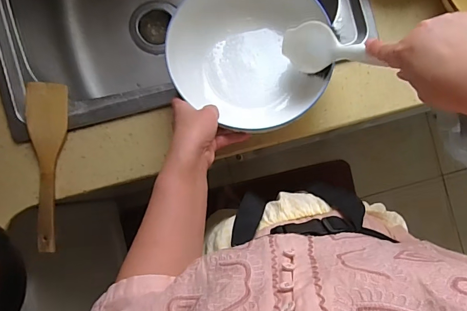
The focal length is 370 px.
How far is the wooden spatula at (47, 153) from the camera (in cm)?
53.1
